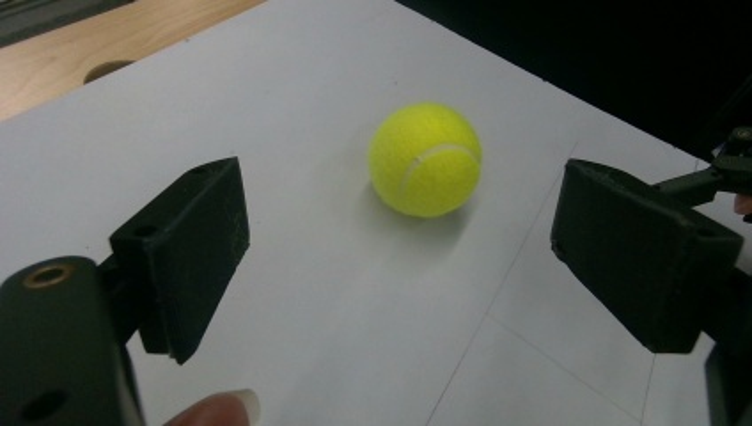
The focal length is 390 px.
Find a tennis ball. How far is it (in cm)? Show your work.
Location: (426, 160)
Edges: (425, 103), (425, 217)
Apparent span = 217 - 103 = 114 px
True span: about 6.2 cm
Depth = focal length * true span / apparent span = 390 * 6.2 / 114 = 21.2 cm
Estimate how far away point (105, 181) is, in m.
0.222
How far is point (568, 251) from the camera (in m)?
0.096
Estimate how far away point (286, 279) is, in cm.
20.6
